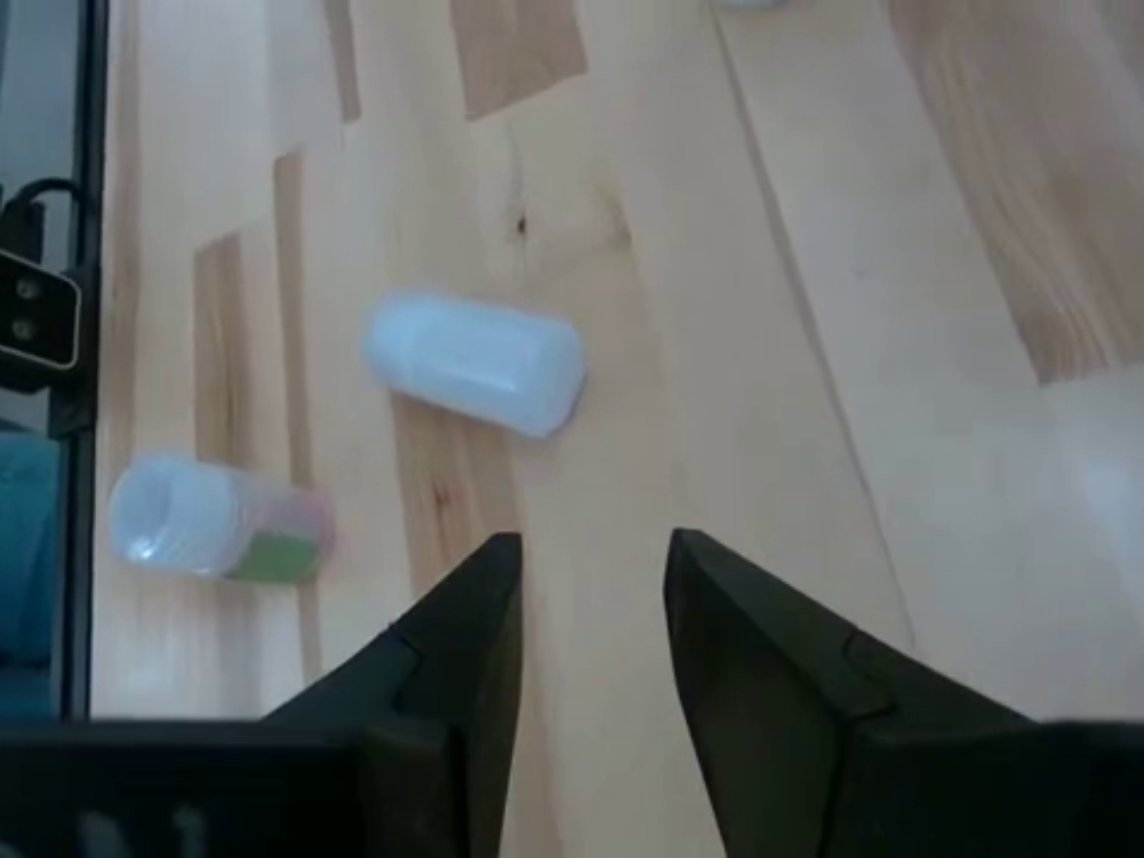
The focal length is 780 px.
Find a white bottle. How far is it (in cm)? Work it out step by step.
Location: (485, 358)
Opposite edges: (371, 319), (579, 389)
Size in pixels = √((579 − 371)² + (389 − 319)²) = 219 px
True size ≈ 6.6 cm
Depth = focal length × true size ÷ size in pixels = 780 × 6.6 ÷ 219 = 23.5 cm
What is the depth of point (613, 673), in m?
0.207
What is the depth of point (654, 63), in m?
0.251
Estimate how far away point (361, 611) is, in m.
0.243
